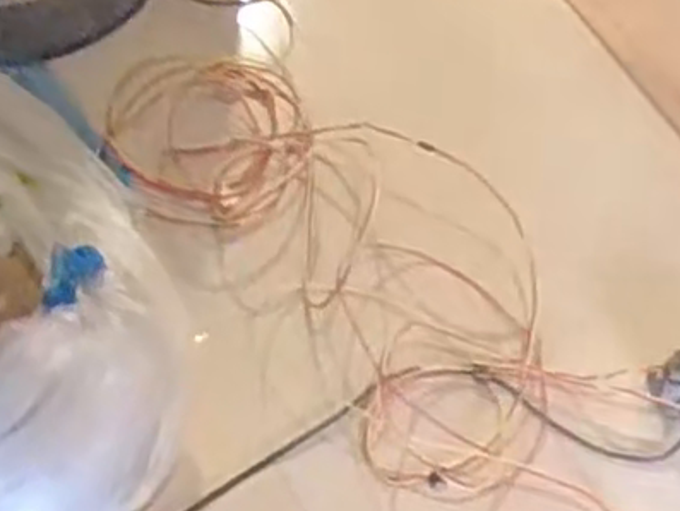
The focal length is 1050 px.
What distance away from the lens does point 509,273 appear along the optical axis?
45.61 inches

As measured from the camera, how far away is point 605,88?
1.41 metres

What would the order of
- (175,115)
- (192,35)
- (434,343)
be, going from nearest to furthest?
(434,343)
(175,115)
(192,35)

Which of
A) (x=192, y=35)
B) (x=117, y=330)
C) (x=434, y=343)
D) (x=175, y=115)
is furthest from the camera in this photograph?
(x=192, y=35)

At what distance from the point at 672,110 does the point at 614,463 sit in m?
0.50

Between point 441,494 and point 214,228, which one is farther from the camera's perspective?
point 214,228

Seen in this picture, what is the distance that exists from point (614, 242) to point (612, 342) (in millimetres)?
125

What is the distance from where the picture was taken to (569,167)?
1258 millimetres

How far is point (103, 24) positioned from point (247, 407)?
1.721 ft

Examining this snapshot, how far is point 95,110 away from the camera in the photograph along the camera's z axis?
1321mm

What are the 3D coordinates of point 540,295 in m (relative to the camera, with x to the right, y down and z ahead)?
(0.219, 0.044, 1.147)

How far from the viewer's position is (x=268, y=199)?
1.21 metres

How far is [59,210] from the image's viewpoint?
1046 mm

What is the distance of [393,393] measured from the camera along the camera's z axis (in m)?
1.08

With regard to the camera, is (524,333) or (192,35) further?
(192,35)

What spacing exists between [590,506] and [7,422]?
0.56 m

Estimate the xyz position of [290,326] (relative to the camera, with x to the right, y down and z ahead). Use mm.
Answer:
(-54, 77, 1147)

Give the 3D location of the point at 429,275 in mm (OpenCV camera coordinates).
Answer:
(99, 22, 1172)

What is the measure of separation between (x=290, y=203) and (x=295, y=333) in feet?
0.52

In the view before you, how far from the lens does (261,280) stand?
1.17 m

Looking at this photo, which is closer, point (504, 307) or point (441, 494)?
point (441, 494)

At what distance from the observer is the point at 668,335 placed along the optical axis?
1.15 m

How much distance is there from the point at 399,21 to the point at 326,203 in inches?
16.54
